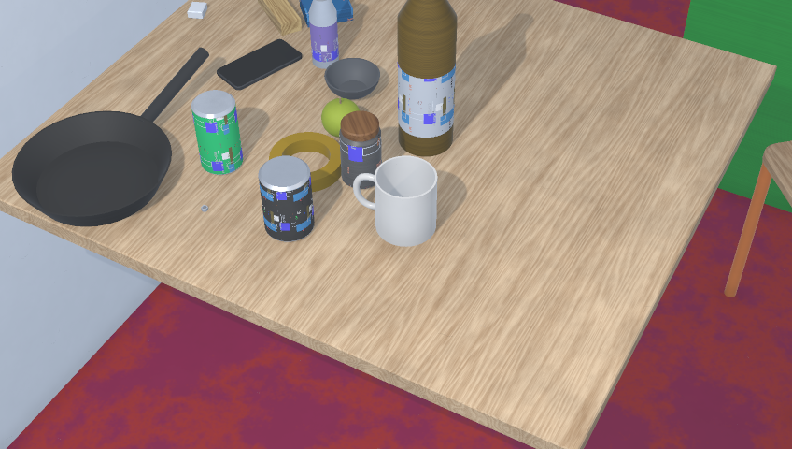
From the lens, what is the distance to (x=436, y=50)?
5.423ft

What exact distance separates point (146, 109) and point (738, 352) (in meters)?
1.534

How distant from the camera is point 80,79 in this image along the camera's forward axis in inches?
89.26

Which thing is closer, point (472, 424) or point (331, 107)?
point (331, 107)

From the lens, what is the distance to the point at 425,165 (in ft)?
5.406

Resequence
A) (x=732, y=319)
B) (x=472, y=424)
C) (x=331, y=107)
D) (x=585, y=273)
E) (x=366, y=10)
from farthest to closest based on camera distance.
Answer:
(x=732, y=319) → (x=472, y=424) → (x=366, y=10) → (x=331, y=107) → (x=585, y=273)

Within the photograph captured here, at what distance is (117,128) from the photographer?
71.53 inches

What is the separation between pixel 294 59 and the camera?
1967 mm

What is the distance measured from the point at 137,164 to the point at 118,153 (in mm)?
43

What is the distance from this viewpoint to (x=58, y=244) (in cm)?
238.8

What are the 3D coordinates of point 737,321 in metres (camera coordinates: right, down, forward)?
(0.815, 0.231, 2.710)

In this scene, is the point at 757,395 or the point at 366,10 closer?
the point at 366,10

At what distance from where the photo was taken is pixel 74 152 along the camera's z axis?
1804 mm

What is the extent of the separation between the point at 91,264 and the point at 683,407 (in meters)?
1.356

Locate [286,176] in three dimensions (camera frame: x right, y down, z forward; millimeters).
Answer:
(-155, -68, 1606)

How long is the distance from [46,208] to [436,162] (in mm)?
602

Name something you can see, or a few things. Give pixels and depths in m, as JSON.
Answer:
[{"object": "can", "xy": [287, 198], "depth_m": 1.601}, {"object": "phone", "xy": [259, 65], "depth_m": 1.955}]

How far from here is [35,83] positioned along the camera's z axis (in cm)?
215.2
